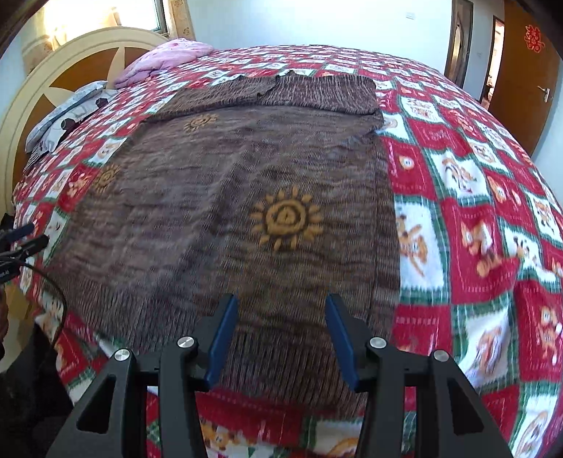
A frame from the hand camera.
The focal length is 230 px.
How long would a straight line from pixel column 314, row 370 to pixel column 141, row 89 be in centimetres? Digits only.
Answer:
106.4
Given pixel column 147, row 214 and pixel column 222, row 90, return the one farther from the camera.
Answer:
pixel column 222, row 90
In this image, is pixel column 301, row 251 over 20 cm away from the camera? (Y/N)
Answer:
N
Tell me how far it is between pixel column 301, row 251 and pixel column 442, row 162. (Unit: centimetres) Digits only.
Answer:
19.5
